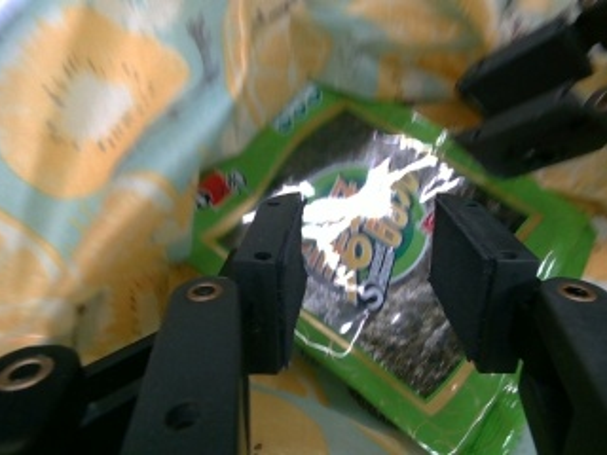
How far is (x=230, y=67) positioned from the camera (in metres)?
0.13

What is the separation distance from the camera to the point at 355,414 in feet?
0.45

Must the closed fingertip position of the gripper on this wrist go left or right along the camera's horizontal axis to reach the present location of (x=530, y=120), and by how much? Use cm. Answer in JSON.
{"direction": "right", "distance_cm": 4.5}

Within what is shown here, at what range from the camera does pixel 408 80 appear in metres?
0.16

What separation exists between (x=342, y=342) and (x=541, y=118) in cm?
8.9

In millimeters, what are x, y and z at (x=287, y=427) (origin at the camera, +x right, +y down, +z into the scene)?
(-5, 65, 135)

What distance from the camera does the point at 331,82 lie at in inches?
6.73

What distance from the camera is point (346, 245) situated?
0.15 m

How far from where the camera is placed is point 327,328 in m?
0.13

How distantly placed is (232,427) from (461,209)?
71 mm

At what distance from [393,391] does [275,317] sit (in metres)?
0.06

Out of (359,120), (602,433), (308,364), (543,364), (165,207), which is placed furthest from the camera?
(359,120)

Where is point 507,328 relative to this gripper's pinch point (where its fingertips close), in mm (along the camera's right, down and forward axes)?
(20, 18, -33)

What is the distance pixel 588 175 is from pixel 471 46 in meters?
0.07

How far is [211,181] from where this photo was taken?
0.496 feet

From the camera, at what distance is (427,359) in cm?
12.8

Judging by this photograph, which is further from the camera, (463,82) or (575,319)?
(463,82)

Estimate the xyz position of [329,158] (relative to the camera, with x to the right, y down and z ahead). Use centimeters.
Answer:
(1.1, -2.8, 16.4)

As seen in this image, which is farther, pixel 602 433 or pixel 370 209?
pixel 370 209

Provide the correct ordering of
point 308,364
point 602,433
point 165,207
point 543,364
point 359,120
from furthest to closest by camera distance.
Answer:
point 359,120, point 308,364, point 165,207, point 543,364, point 602,433

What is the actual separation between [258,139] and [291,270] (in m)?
0.09

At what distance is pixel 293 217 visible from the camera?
3.68 inches

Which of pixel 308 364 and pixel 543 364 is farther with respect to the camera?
pixel 308 364

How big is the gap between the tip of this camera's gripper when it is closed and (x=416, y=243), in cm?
4.3

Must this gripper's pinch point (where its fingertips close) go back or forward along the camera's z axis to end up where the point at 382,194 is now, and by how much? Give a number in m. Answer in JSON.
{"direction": "forward", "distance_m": 0.047}

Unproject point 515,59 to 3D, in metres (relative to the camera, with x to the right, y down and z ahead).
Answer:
(0.070, -0.056, 0.130)
